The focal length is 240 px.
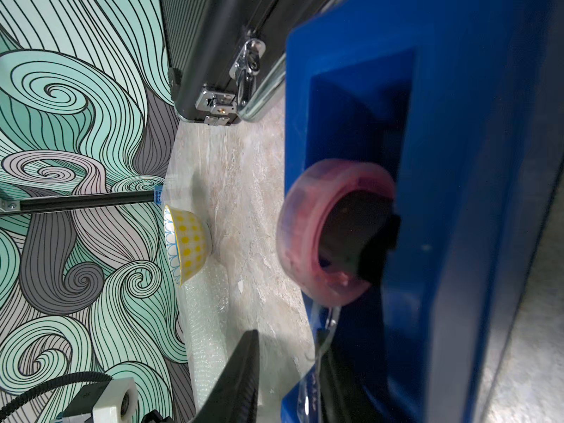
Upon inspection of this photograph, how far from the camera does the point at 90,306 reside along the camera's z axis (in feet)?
2.262

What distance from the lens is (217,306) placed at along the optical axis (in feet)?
1.164

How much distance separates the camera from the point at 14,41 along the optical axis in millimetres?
319

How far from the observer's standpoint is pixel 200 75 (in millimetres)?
171

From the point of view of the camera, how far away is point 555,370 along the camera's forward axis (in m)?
0.082

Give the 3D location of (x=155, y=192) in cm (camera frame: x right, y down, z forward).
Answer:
(-42.1, -6.0, 78.6)

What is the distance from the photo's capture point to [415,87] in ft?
0.155

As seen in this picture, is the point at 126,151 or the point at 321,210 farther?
the point at 126,151

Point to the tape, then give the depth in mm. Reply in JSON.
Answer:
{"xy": [299, 226], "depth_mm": 63}

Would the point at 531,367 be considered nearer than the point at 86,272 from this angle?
Yes

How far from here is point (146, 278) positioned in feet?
2.570

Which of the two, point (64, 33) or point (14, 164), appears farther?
point (14, 164)

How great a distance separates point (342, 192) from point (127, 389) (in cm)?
28.7

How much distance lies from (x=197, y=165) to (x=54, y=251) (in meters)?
0.607

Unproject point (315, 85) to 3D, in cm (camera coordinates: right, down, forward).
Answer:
(1.0, -3.5, 6.9)

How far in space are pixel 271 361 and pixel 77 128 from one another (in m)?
0.562

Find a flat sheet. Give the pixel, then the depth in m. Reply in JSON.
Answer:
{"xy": [207, 329], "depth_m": 0.413}

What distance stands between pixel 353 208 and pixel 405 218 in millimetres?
13

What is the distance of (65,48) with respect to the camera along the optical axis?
34.2 centimetres
